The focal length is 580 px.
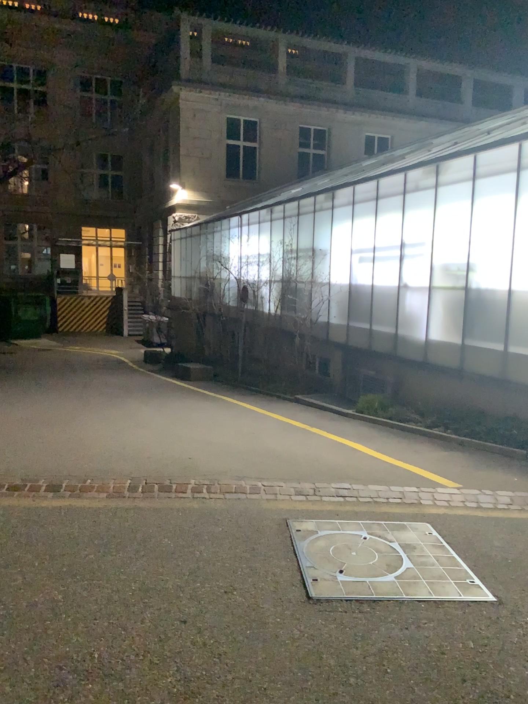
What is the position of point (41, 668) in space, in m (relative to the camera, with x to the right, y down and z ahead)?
(-0.97, 1.41, 2.55)

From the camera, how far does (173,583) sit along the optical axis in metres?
3.33

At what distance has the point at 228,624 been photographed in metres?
2.95

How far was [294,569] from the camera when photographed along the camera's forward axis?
11.7ft

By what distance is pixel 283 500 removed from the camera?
4.67m

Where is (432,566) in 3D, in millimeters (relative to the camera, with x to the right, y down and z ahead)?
(1057, 1392, 3654)

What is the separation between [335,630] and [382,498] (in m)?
1.90

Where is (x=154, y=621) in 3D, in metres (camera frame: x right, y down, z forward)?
(-0.55, 1.40, 2.94)

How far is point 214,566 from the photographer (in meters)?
3.55

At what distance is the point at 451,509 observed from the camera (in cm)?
459

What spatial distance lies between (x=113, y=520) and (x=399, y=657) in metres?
2.23

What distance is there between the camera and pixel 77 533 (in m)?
3.91

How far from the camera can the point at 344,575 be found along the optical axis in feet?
11.5

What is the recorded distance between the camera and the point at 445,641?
9.53ft
